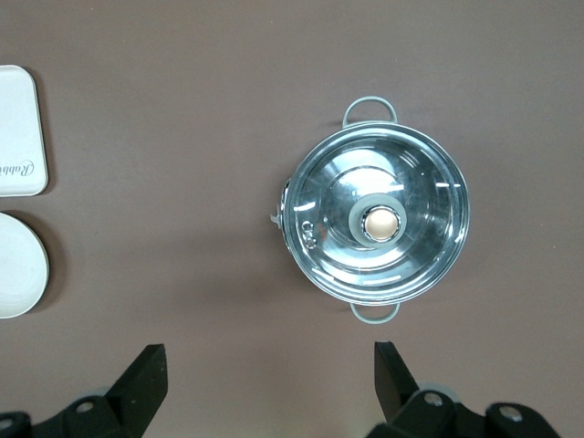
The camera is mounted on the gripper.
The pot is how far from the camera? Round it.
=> About 41 centimeters
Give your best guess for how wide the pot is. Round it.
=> About 24 centimeters
